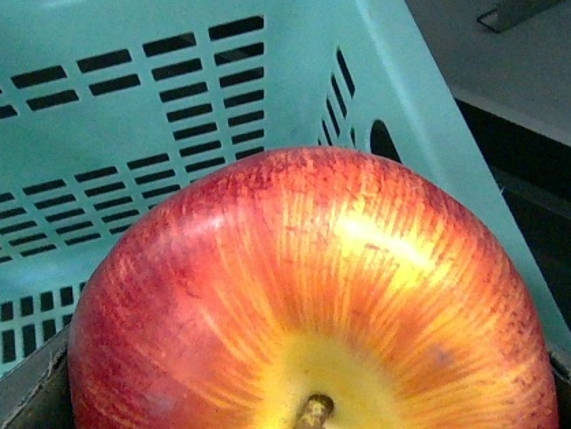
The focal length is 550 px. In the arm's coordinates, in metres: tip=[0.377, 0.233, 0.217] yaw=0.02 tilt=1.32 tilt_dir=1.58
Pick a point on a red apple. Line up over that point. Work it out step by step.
Red apple: at (314, 354)
Where the gripper would land: (295, 344)
Gap right in the image ≈ -0.001 m
Gap up in the image ≈ -0.017 m
Image right, in the arm's axes = (cos(yaw), sin(yaw)) = (cos(0.02), sin(0.02)) = (1.000, 0.020)
Image up, in the arm's axes = (-sin(yaw), cos(yaw)) = (-0.020, 1.000)
Move = gap right × image right + gap up × image up = -0.001 × (1.000, 0.020) + (-0.017) × (-0.020, 1.000) = (-0.001, -0.017) m
Target = tip + move = (0.377, 0.233) + (-0.001, -0.017) = (0.376, 0.216) m
Length of the move = √((-0.001)² + (-0.017)²) = 0.017 m
Lined up already (within 0.02 m)? 0.017 < 0.02, so yes
